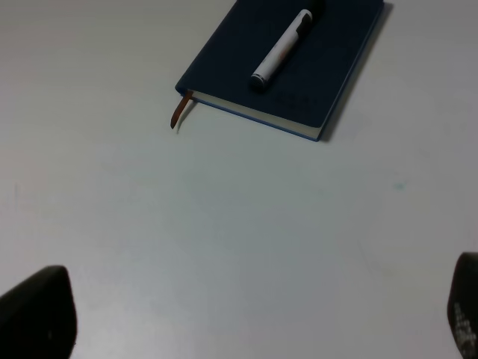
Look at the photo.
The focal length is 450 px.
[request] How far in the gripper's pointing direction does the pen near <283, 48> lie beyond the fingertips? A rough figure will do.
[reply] Roughly 351mm.
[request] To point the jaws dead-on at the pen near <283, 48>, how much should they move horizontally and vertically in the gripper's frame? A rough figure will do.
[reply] The move is 37mm to the right and 22mm up.
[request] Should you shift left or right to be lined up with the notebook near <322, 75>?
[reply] Right, as far as I can tell.
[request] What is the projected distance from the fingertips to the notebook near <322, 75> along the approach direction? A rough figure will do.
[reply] Around 338mm forward.
